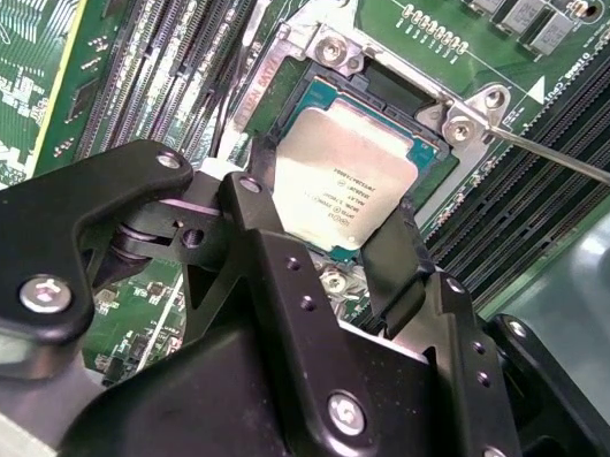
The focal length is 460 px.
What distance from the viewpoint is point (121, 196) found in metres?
0.09

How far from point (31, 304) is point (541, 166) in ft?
0.49

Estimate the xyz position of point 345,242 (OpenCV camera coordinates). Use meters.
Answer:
(0.014, 0.005, 0.159)

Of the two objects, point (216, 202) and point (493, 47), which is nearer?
point (216, 202)

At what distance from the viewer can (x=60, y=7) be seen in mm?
124

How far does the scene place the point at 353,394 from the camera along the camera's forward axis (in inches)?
2.57

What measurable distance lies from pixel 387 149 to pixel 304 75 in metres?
0.03

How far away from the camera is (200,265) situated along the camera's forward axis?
0.11m

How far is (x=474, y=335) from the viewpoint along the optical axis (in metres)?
0.10

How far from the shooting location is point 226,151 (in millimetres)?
146

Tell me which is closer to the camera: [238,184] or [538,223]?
[238,184]

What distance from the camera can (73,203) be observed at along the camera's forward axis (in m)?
0.08

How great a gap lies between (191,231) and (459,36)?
0.09 meters

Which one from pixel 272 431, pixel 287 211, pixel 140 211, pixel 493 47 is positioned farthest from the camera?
pixel 287 211

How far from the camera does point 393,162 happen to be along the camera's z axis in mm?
142

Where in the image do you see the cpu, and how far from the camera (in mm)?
[344, 170], 142 mm

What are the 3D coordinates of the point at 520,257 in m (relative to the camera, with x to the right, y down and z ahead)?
(0.079, 0.011, 0.169)

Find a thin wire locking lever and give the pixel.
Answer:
(582, 166)
